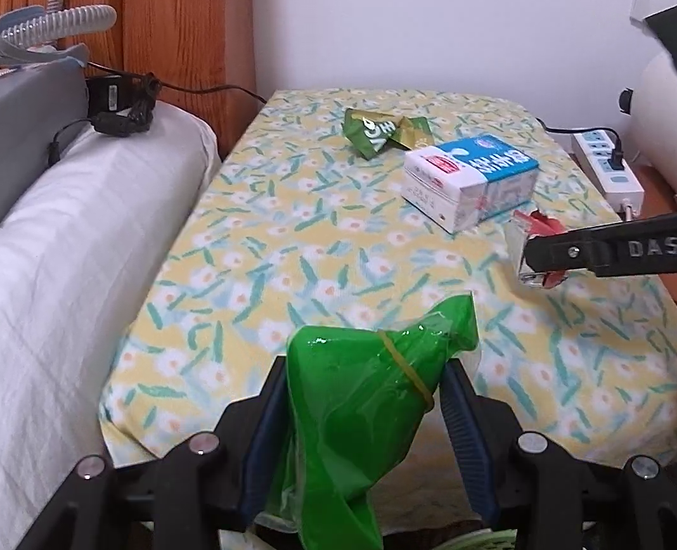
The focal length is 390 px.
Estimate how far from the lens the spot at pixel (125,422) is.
181 mm
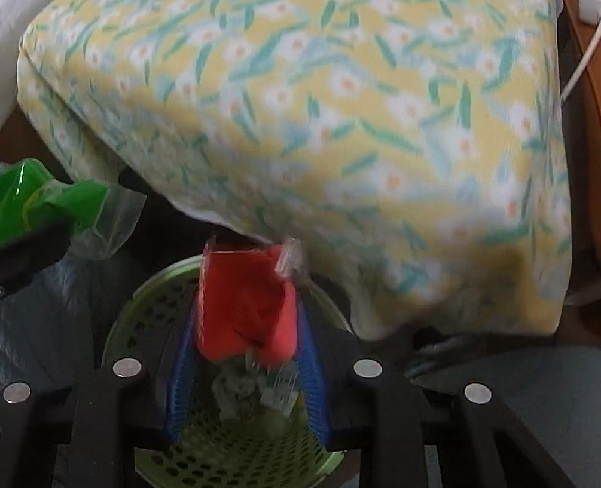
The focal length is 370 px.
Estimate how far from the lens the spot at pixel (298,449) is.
418 mm
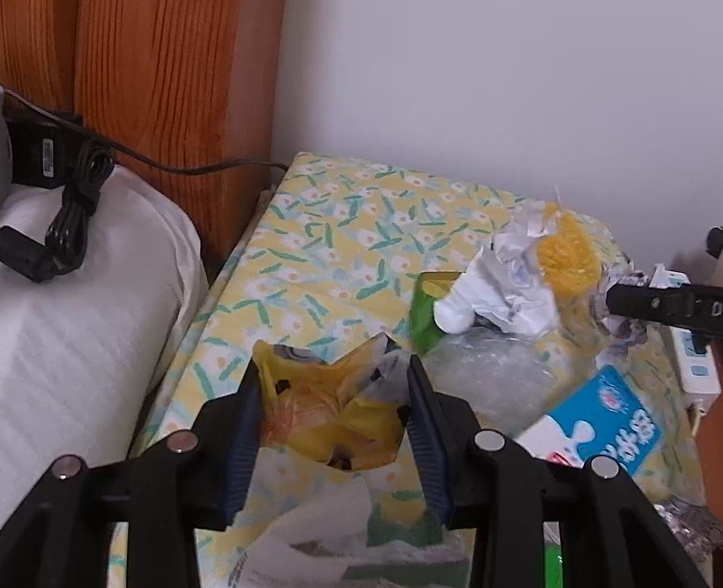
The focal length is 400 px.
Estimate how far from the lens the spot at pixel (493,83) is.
363 mm
